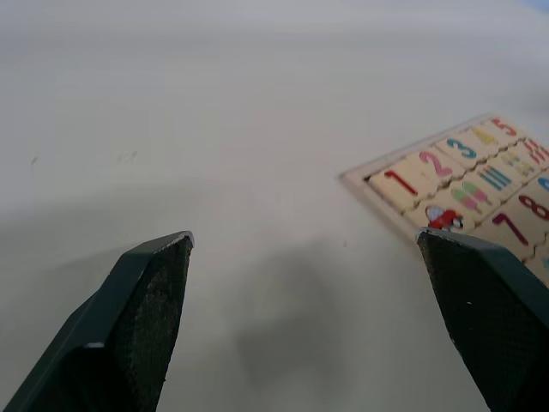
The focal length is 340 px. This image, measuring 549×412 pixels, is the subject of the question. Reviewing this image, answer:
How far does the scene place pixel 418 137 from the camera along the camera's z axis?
230 millimetres

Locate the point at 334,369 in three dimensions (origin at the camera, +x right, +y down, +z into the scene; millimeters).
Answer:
(21, 57, 116)

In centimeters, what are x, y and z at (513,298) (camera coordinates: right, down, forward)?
(4.5, 1.8, 6.3)

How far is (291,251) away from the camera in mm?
145

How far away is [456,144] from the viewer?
0.233 meters

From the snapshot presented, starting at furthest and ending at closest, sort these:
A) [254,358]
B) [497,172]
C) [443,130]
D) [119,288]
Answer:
1. [443,130]
2. [497,172]
3. [254,358]
4. [119,288]

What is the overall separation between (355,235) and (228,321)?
0.243ft

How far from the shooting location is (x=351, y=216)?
0.169 meters

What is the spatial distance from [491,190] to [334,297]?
138 mm

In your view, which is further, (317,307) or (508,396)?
(317,307)

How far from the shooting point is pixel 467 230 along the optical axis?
17.6 cm

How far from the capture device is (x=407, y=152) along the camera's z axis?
8.36 inches

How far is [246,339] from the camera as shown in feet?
0.378

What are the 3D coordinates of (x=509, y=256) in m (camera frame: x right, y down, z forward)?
(0.051, 0.011, 0.072)

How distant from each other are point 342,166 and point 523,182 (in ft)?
0.426

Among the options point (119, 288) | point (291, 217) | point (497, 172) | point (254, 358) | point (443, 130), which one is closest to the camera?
point (119, 288)

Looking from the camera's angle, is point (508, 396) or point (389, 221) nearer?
point (508, 396)

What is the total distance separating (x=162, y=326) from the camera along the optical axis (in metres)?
0.076

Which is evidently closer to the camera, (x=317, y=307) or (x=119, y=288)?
(x=119, y=288)

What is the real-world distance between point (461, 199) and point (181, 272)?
167mm

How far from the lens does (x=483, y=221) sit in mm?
184

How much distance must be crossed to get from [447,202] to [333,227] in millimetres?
74
